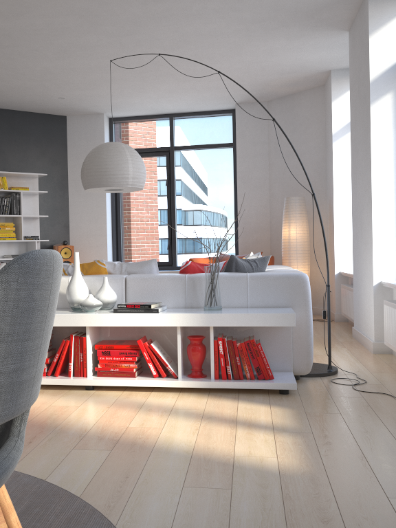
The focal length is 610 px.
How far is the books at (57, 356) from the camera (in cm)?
410.9
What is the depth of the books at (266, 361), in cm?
384.2
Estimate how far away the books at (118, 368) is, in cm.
404.1
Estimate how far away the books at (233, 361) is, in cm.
387.1
